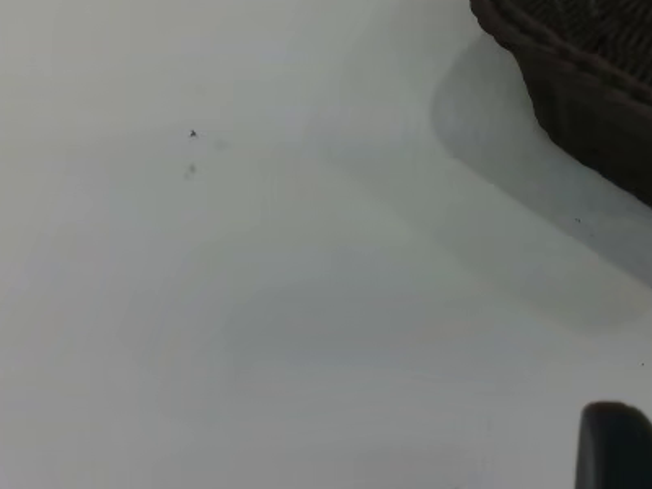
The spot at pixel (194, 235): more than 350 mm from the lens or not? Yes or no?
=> yes
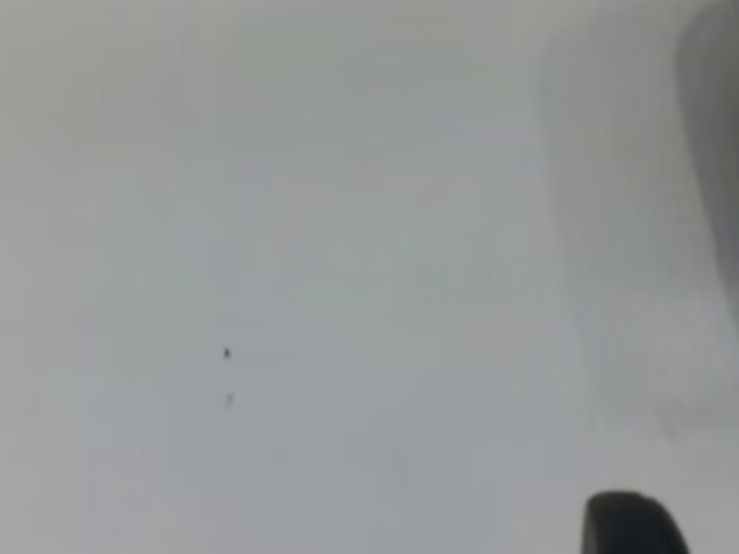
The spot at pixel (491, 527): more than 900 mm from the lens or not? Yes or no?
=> no
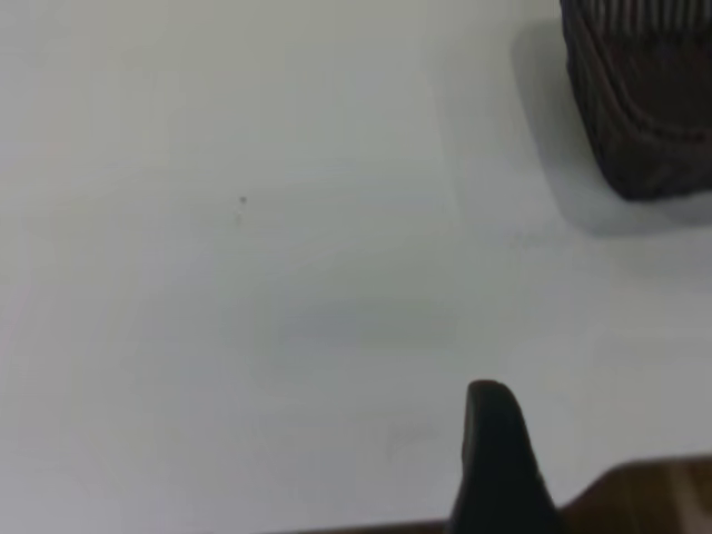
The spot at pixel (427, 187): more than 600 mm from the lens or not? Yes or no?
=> no
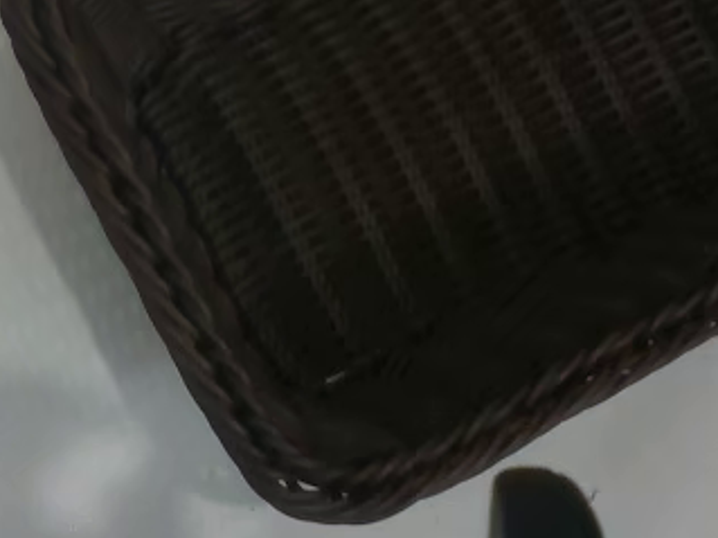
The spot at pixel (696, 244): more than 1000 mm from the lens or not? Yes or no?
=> no
